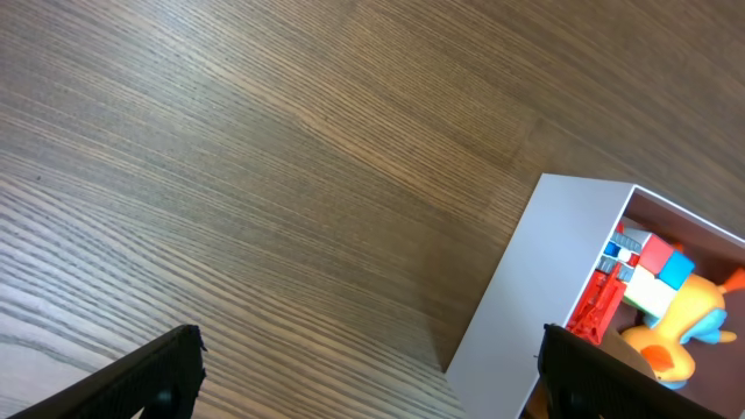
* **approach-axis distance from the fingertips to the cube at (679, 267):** 6 inches
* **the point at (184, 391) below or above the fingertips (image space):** below
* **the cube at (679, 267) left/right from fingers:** right by 9 inches
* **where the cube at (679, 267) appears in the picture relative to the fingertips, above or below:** above
